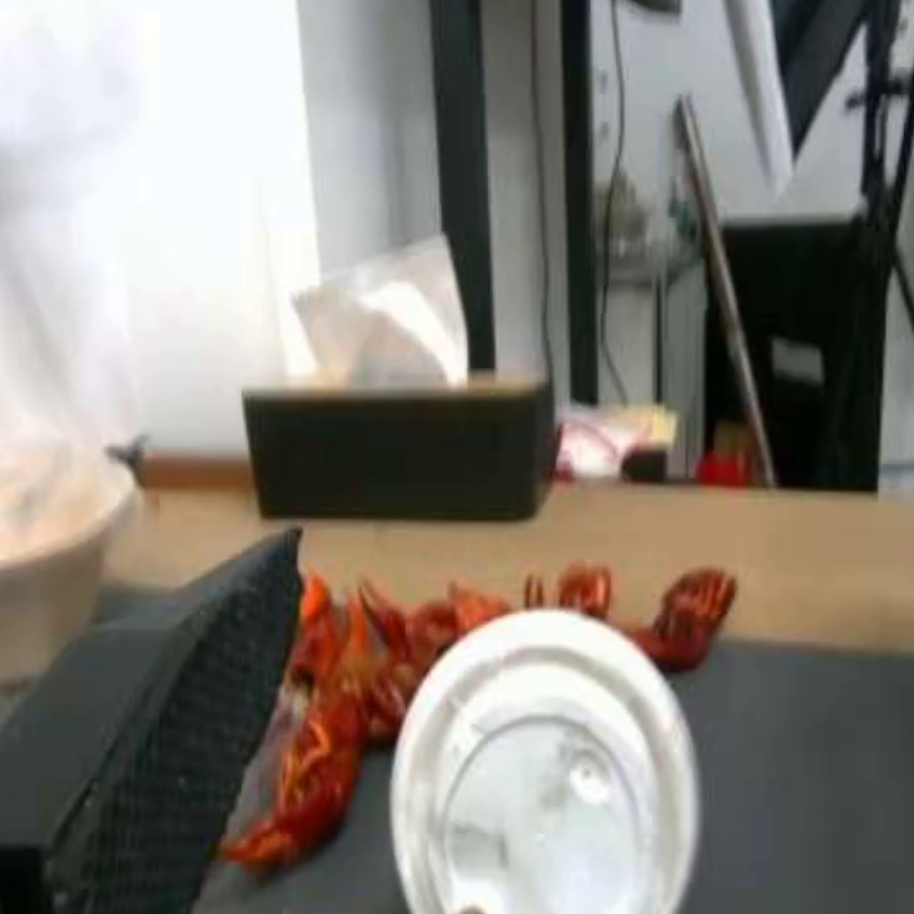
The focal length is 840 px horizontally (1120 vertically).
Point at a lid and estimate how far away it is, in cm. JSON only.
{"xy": [546, 801], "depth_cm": 23.4}
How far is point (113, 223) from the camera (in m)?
0.778
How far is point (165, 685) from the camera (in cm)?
8.6
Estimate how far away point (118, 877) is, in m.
0.077
